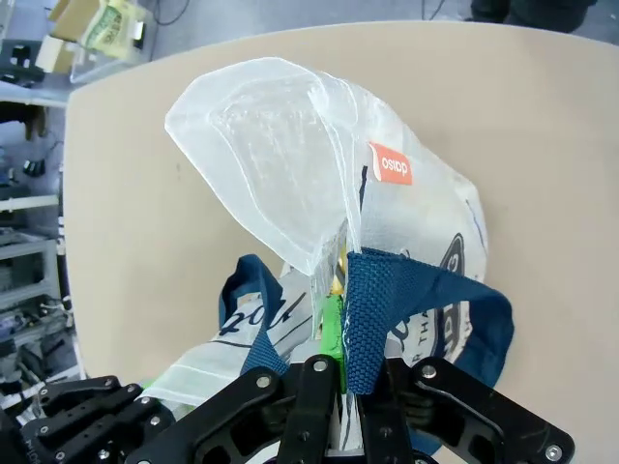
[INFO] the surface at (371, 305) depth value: 10.8cm
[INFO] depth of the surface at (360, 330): 10.6cm
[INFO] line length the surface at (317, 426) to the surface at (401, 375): 3.7cm
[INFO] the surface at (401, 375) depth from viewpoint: 10.3cm
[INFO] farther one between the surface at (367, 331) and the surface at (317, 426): the surface at (367, 331)
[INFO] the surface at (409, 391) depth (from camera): 9.6cm
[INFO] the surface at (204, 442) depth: 7.7cm
